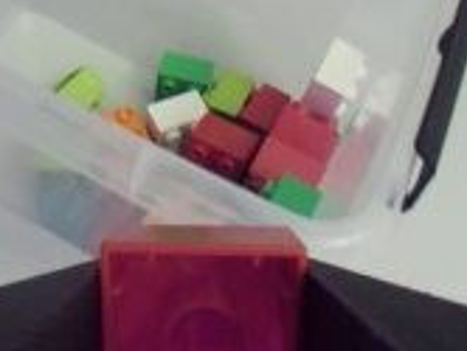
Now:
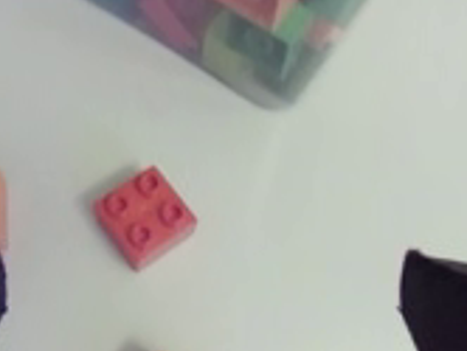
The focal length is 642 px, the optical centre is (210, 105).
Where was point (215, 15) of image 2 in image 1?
hidden
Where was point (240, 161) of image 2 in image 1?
out of view
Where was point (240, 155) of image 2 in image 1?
out of view
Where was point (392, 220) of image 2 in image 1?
out of view
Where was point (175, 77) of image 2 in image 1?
hidden
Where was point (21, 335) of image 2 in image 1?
out of view
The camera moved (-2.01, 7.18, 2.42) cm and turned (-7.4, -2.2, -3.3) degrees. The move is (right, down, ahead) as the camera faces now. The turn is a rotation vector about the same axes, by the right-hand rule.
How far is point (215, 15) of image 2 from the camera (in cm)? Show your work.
Same point in image 1: hidden, so can't triangulate
Depth ≈ 27.1 cm
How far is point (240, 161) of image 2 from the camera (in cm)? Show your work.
Same point in image 1: out of view, so can't triangulate
Depth ≈ 29.9 cm
